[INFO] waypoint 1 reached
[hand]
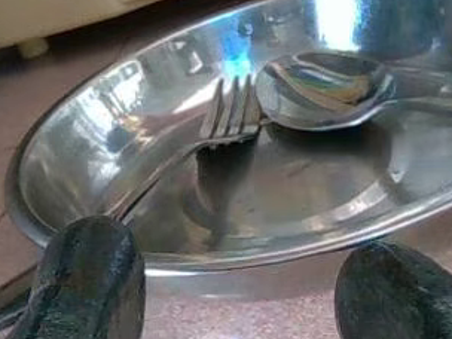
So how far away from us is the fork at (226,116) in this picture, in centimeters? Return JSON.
{"estimate_cm": 22.0}

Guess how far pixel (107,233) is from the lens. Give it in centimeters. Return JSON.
{"estimate_cm": 9.7}

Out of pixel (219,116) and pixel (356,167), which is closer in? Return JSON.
{"estimate": "pixel (356,167)"}

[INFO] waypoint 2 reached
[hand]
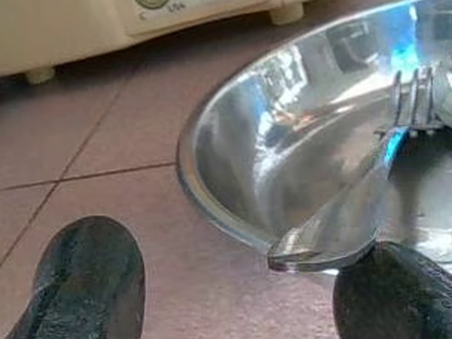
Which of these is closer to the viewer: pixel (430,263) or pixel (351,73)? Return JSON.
{"estimate": "pixel (430,263)"}

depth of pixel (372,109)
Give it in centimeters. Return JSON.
{"estimate_cm": 22.7}

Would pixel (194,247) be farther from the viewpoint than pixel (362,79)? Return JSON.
{"estimate": false}

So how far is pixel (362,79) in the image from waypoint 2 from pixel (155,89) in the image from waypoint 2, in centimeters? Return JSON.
{"estimate_cm": 12.5}

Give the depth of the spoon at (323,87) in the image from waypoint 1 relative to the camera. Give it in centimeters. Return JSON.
{"estimate_cm": 21.4}

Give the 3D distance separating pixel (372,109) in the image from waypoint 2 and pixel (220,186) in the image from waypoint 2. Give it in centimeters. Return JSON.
{"estimate_cm": 7.5}

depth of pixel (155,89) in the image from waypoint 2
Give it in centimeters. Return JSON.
{"estimate_cm": 32.1}

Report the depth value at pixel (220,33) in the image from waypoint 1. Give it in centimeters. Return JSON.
{"estimate_cm": 23.6}

